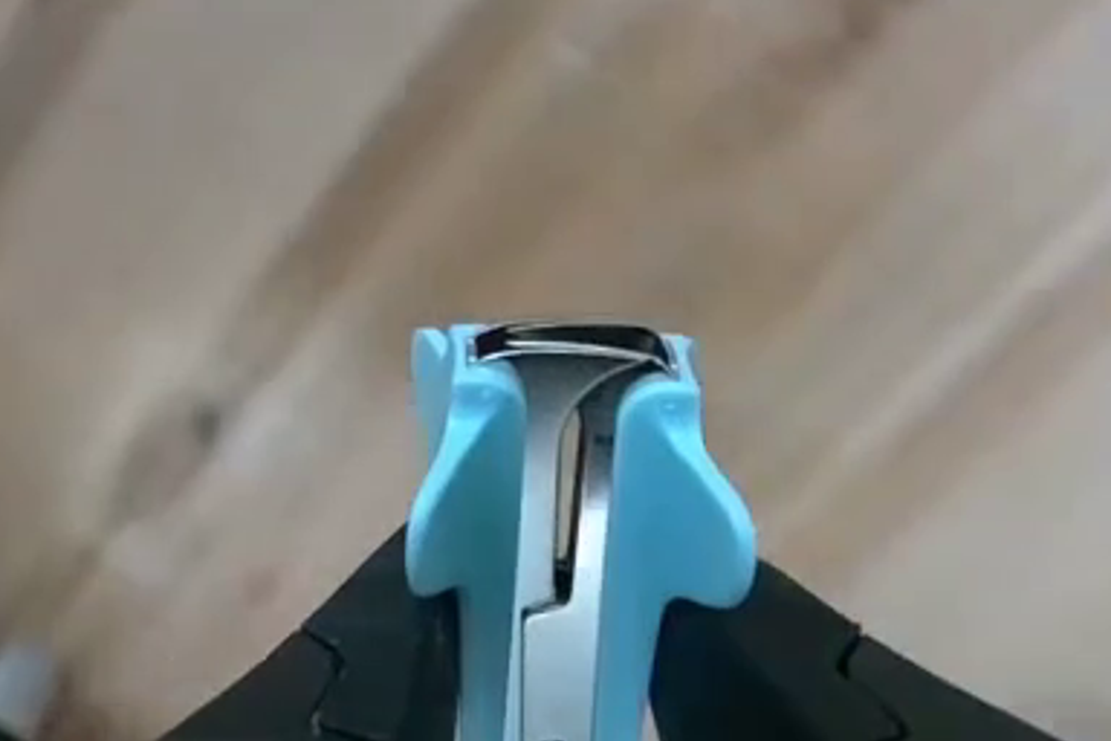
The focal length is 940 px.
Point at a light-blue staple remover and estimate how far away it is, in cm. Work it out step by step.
Location: (582, 525)
Opposite edges: (406, 560), (753, 560)
Span in the image = 753 − 406 = 347 px
Actual span ≈ 3.0 cm
Distance = focal length × actual span / span in the image = 940 × 3.0 / 347 = 8.1 cm
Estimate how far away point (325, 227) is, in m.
0.126
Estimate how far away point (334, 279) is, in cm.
12.9
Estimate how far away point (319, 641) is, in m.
0.072
